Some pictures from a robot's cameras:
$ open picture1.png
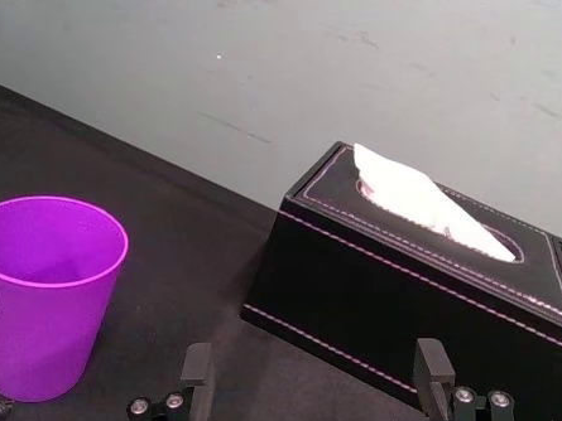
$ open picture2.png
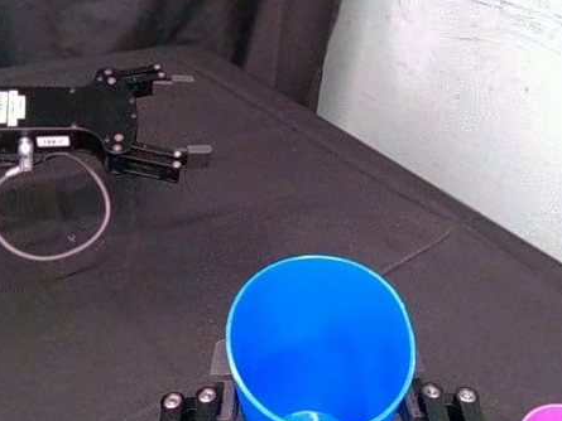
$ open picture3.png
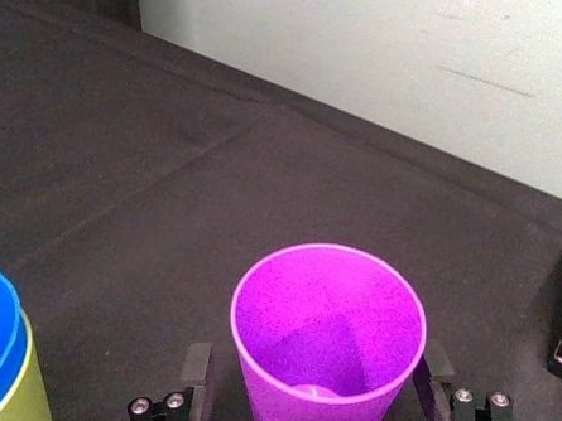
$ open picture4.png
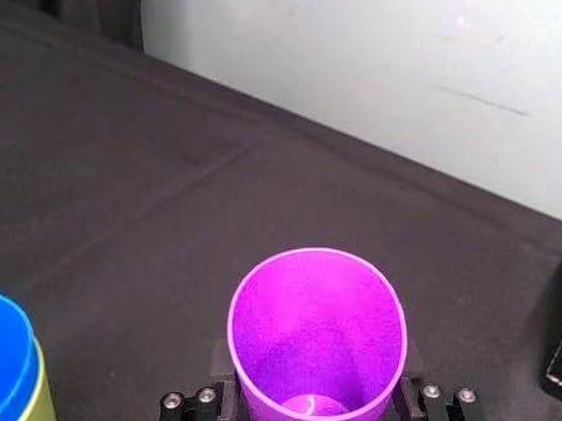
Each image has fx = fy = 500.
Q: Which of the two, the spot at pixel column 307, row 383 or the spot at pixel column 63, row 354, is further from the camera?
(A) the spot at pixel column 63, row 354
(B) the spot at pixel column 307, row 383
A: (A) the spot at pixel column 63, row 354
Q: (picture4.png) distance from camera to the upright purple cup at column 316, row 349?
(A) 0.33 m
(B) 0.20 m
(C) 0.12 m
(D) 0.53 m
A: (B) 0.20 m
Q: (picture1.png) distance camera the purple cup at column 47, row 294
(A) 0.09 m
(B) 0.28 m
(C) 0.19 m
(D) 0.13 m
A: (C) 0.19 m
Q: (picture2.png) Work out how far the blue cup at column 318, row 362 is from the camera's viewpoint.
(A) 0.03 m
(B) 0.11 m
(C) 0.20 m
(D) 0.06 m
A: (C) 0.20 m
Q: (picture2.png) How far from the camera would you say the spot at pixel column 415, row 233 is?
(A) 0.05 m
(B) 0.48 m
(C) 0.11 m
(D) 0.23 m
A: (B) 0.48 m
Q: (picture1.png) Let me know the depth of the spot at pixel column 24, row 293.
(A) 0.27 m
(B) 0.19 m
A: (B) 0.19 m
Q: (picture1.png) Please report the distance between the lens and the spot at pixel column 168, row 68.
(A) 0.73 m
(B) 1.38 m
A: (A) 0.73 m
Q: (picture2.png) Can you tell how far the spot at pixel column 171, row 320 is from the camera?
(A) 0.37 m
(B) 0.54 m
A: (A) 0.37 m
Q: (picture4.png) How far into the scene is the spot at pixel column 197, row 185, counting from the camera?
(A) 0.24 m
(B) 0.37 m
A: (B) 0.37 m
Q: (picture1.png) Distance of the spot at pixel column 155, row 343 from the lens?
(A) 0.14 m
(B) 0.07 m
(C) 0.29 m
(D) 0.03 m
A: (C) 0.29 m
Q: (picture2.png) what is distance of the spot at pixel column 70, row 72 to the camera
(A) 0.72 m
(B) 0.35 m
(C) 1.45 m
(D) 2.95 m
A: (A) 0.72 m
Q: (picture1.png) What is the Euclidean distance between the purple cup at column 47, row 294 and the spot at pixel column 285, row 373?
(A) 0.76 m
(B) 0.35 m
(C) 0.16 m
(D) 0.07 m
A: (C) 0.16 m
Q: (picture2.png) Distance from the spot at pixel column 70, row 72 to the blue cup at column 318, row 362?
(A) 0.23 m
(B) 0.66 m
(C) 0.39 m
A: (B) 0.66 m
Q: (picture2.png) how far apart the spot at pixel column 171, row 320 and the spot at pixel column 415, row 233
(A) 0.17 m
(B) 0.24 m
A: (B) 0.24 m
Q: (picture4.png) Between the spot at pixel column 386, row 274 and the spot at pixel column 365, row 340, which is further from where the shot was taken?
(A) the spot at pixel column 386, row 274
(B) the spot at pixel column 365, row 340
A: (A) the spot at pixel column 386, row 274
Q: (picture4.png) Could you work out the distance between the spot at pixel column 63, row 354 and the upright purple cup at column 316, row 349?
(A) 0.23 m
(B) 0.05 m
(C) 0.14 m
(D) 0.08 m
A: (C) 0.14 m
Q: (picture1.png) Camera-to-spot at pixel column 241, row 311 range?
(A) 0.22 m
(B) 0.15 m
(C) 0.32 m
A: (C) 0.32 m
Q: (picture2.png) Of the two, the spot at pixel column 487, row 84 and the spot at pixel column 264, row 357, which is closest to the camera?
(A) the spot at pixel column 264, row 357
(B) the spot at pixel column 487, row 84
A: (A) the spot at pixel column 264, row 357
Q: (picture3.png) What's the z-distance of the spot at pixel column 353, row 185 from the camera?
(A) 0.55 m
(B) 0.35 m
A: (B) 0.35 m
